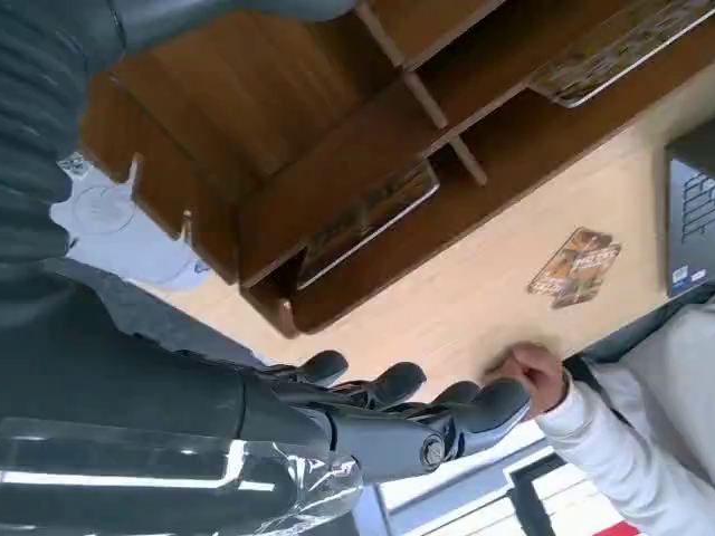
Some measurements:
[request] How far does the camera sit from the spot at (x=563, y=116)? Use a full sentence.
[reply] In this image, the depth of the spot at (x=563, y=116) is roughly 7.1 inches.
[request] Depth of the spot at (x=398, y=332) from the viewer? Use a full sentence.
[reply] In this image, the depth of the spot at (x=398, y=332) is roughly 18.4 inches.
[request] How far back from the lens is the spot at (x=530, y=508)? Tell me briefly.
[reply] The scene depth at the spot at (x=530, y=508) is 126.6 inches.
